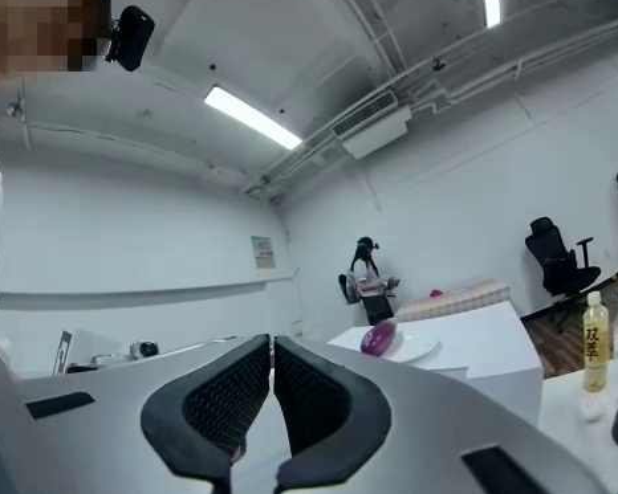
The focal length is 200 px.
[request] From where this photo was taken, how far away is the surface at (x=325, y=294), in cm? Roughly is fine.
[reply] 336 cm.
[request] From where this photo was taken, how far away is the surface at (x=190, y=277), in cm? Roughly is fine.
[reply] 216 cm.
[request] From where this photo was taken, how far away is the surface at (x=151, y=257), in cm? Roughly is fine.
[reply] 183 cm.
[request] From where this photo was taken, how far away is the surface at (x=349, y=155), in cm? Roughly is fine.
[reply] 318 cm.
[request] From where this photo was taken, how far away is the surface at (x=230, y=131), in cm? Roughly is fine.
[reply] 228 cm.
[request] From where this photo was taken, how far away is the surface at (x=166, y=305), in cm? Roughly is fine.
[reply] 189 cm.
